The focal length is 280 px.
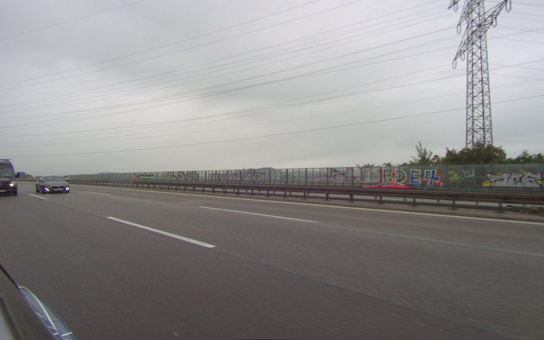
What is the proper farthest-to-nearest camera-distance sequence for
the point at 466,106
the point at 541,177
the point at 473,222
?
the point at 466,106 > the point at 541,177 > the point at 473,222

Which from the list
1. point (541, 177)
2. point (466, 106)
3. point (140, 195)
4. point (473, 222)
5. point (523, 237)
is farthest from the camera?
point (466, 106)

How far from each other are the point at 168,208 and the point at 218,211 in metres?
2.67

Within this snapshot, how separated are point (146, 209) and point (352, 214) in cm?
829

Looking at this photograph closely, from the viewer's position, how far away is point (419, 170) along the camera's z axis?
29.3 metres

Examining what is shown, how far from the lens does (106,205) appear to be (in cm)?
1359

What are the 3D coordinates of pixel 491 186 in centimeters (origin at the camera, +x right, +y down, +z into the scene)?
(1996, 150, 2522)

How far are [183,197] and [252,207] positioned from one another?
7.73m

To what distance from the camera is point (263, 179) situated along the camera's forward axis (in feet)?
146

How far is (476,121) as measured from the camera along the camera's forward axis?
4685 cm

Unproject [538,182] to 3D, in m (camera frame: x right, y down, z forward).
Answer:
(22.20, 1.09, 23.22)

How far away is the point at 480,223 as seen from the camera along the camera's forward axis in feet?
25.2

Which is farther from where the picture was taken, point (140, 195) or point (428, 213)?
point (140, 195)

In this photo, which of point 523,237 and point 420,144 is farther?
point 420,144

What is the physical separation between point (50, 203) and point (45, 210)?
356 centimetres

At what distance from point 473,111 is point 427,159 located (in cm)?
1860

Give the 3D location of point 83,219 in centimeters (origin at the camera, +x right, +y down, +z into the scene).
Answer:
(-612, 161, 938)

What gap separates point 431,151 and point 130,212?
3422 cm

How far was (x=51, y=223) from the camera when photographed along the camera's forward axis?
8.76 meters

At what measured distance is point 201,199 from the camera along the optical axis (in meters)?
16.0

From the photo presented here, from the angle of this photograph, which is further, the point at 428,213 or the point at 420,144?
the point at 420,144

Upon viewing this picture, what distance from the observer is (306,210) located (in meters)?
11.0

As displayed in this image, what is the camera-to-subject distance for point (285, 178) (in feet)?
137
